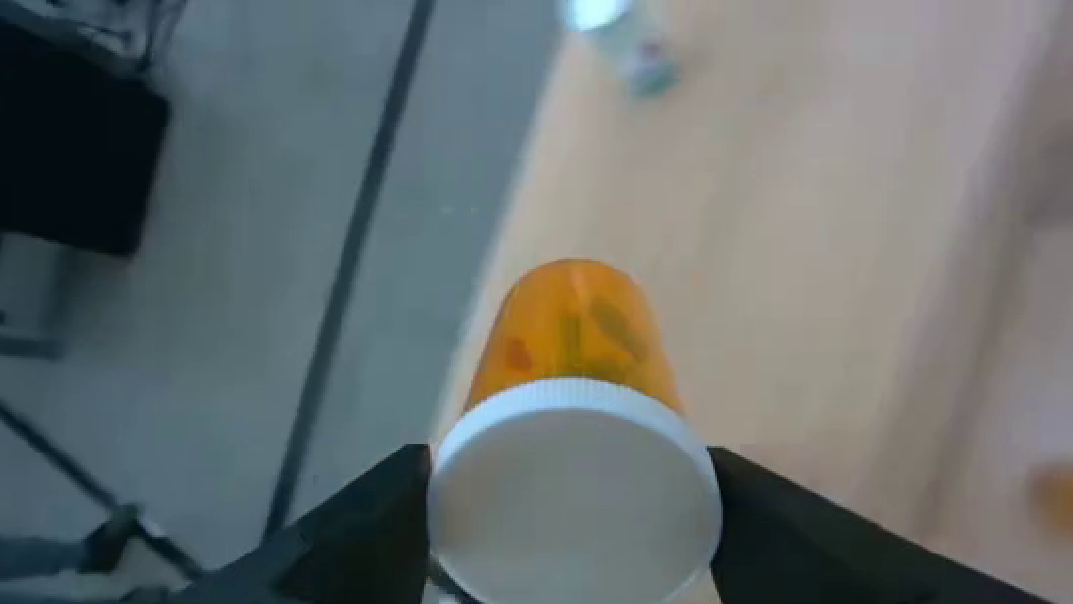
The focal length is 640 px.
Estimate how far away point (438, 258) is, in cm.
160.2
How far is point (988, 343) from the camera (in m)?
0.34
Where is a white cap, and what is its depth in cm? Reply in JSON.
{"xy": [575, 511], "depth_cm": 9.0}
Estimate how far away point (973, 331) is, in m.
0.34
